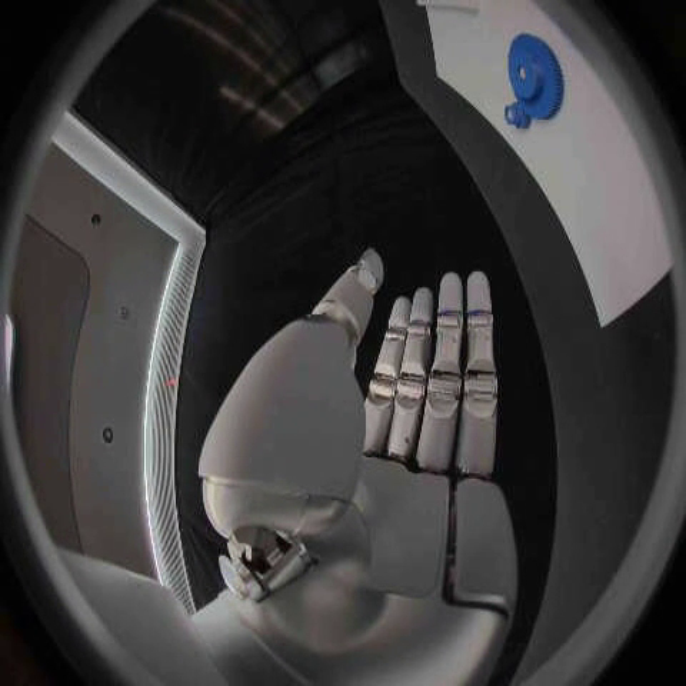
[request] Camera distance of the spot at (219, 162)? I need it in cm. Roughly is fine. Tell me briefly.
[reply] The range from the camera to the spot at (219, 162) is 97 cm.
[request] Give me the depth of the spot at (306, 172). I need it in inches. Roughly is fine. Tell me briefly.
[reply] The camera sees the spot at (306, 172) at a depth of 39 in.
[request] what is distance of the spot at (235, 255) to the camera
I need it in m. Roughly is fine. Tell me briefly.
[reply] The spot at (235, 255) is at a depth of 1.12 m.
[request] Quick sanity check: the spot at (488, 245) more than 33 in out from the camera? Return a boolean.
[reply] false
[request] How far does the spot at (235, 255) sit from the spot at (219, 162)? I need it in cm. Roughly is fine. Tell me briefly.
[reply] The distance separating the spot at (219, 162) and the spot at (235, 255) is roughly 60 cm.
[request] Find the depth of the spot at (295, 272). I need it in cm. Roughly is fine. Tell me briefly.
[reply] Relative to the camera, the spot at (295, 272) sits at a depth of 85 cm.
